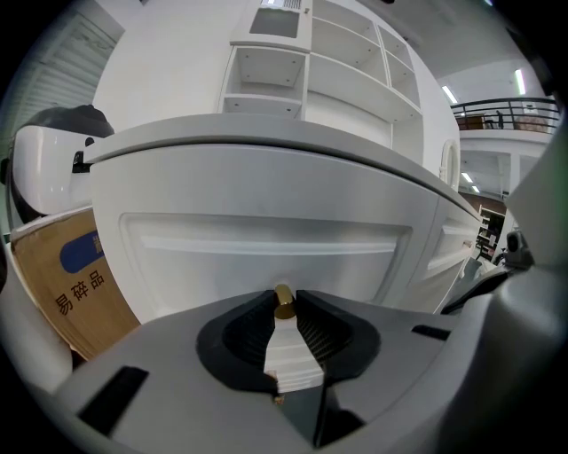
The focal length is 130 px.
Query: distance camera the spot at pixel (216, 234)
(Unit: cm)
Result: ~9.9 cm.
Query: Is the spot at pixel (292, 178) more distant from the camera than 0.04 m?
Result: Yes.
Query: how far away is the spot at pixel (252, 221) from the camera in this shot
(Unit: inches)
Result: ~4.0 in.
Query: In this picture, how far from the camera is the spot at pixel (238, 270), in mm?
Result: ~106 mm.
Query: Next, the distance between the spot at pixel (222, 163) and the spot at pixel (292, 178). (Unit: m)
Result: ~0.051 m.
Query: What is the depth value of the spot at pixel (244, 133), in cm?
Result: ~7.8 cm.
